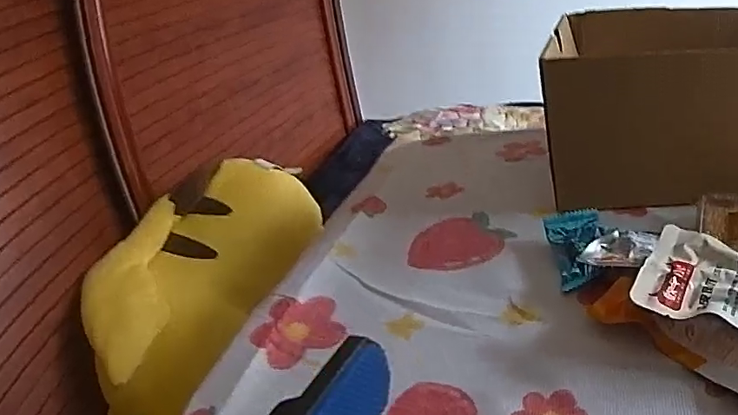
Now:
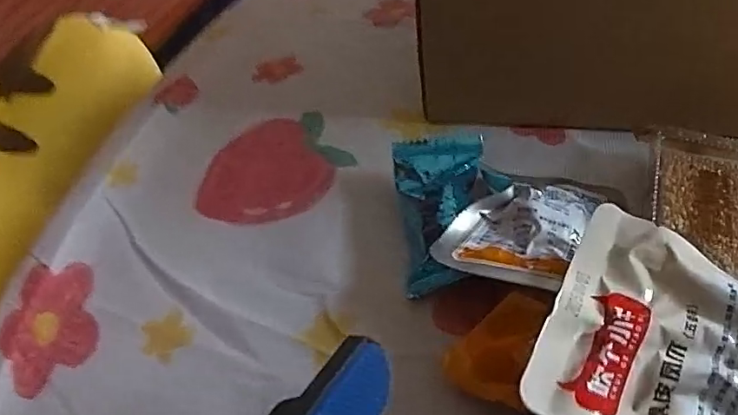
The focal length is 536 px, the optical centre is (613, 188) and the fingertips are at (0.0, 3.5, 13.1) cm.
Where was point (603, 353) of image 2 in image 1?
[671, 281]
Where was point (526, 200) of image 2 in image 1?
[626, 236]
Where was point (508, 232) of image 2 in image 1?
[617, 251]
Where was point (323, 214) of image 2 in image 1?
[501, 260]
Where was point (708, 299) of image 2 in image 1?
[728, 261]
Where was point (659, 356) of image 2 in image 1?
[701, 284]
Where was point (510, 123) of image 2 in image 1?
[611, 208]
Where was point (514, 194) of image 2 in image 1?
[618, 234]
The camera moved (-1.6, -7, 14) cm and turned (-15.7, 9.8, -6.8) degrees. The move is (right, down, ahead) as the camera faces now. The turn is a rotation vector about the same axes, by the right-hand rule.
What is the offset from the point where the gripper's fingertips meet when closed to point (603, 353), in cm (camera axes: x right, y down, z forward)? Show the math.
Same point in image 1: (671, 281)
Lens distortion: small
With the camera's turn undone = (671, 281) rotated by (15.7, -9.8, 6.8) degrees = (576, 134)
Parallax in y = 134 − 353 = -219 px
Pixels from centre = 134 − 188 = -54 px
Depth = (focal length × move down − pixels from centre × move ahead) / parallax = (536 × (-7) − (-54) × 14) / (-219) = (-3752 − (-756)) / (-219) = -2996 / (-219) = 13.7 cm
Right of the camera ≈ -0.3 cm
Down from the camera ≈ 4.4 cm
Offset = (right, down, depth) − fingertips = (-0.3, 4.4, 13.7) − (0.0, 3.5, 13.1) = (-0.3, 0.9, 0.6) cm
Is that point where the fingertips would close? maybe
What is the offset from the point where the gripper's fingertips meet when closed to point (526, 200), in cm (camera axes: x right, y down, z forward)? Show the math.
Same point in image 1: (626, 236)
Lens distortion: small
With the camera's turn undone = (626, 236) rotated by (15.7, -9.8, 6.8) degrees = (536, 83)
Parallax in y = 83 − 200 = -117 px
Pixels from centre = 83 − 188 = -105 px
Depth = (focal length × move down − pixels from centre × move ahead) / parallax = (536 × (-7) − (-105) × 14) / (-117) = (-3752 − (-1470)) / (-117) = -2282 / (-117) = 19.5 cm
Right of the camera = (x − centre x) × depth / focal length = (526 − 613) × 19.5 / 536 = -3.2 cm
Down from the camera = (y − centre y) × depth / focal length = (200 − 188) × 19.5 / 536 = 0.4 cm
Offset = (right, down, depth) − fingertips = (-3.2, 0.4, 19.5) − (0.0, 3.5, 13.1) = (-3.2, -3.1, 6.4) cm
Is that point where the fingertips would close? no
